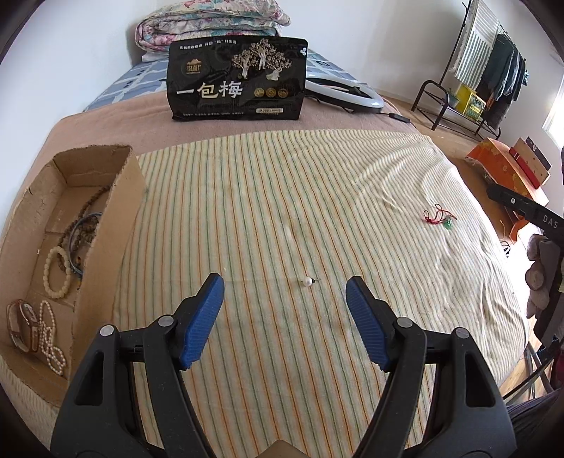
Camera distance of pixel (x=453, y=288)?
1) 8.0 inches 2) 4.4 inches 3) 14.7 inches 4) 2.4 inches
1
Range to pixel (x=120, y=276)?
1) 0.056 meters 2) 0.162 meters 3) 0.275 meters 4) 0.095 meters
2
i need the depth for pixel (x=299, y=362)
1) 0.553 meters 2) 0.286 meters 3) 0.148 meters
3
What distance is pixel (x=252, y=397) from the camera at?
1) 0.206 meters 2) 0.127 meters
2
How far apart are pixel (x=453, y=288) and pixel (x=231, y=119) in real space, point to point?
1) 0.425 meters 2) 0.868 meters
1
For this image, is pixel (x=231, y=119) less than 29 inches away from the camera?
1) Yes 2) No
1
